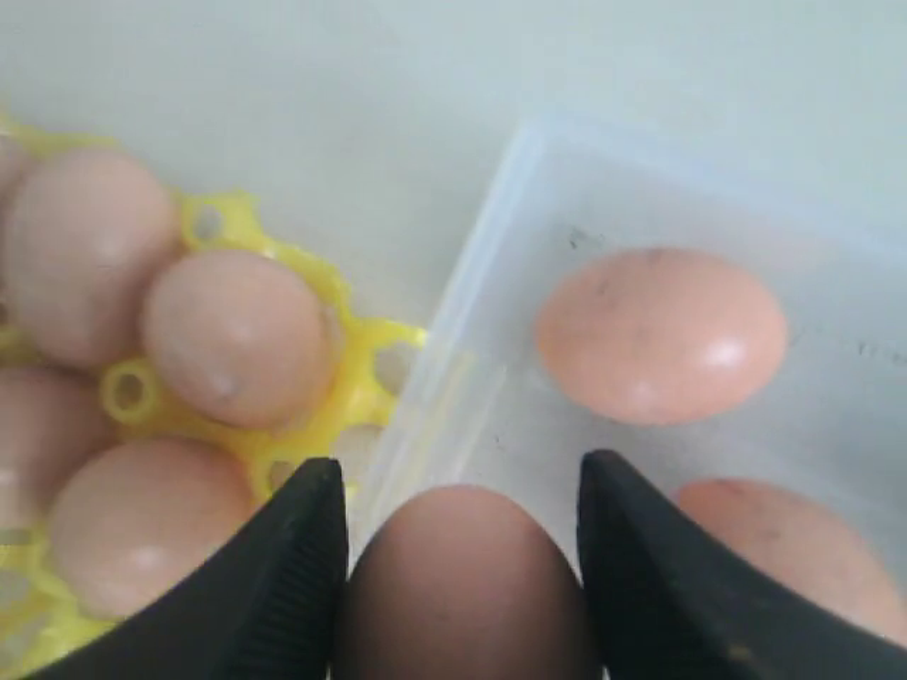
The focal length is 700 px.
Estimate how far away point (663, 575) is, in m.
0.07
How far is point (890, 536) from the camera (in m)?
0.18
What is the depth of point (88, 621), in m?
0.20
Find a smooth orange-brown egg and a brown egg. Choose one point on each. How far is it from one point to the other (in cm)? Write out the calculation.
Smooth orange-brown egg: at (152, 506), depth ≈ 16.7 cm
Brown egg: at (656, 336), depth ≈ 16.2 cm
Difference in the image plane ≈ 12.5 cm
Depth difference = 16.7 − 16.2 = 0.5 cm
Total distance = √(difference in the image plane² + depth difference²) = √(12.5² + 0.5²) = 12.5 cm
